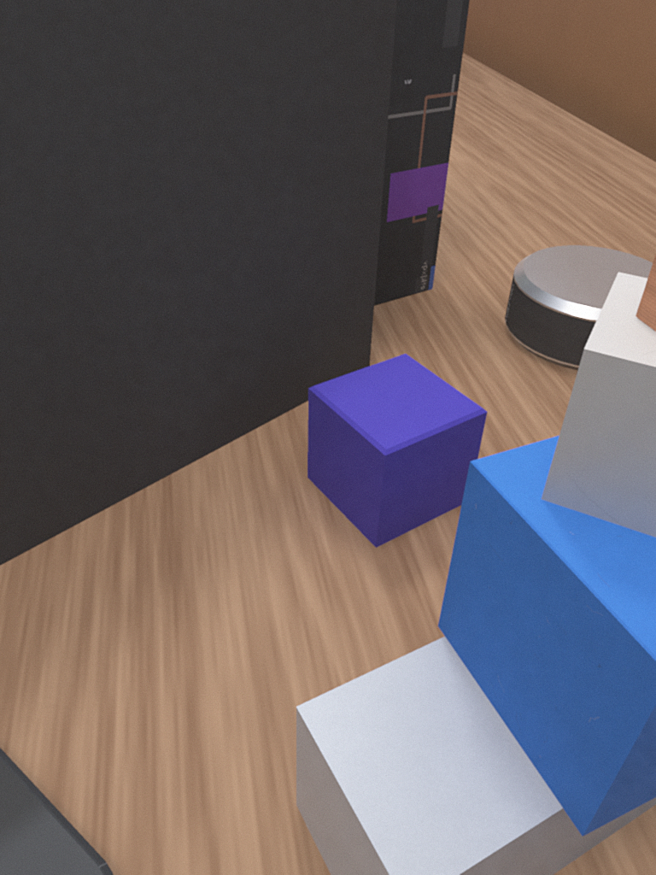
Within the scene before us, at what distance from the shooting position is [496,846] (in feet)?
0.45

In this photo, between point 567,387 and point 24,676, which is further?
point 567,387

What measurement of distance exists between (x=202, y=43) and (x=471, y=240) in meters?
0.31

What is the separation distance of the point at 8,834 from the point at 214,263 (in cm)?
18.3

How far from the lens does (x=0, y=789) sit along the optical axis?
18.2 cm

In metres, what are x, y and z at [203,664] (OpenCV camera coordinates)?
(-0.038, 0.070, 0.221)

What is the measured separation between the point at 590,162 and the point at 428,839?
63.0 centimetres

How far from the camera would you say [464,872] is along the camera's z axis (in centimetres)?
13.5

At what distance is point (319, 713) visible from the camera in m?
0.16

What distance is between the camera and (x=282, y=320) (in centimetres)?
29.6

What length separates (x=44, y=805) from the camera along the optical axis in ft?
0.59

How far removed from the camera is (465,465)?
266 millimetres

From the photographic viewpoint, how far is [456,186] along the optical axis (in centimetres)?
57.6

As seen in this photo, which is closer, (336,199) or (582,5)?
(336,199)

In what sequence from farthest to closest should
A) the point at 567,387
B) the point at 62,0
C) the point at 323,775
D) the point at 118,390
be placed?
the point at 567,387, the point at 118,390, the point at 62,0, the point at 323,775

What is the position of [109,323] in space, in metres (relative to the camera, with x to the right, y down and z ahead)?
(-0.072, -0.038, 0.237)

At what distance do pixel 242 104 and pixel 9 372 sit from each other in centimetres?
11.4
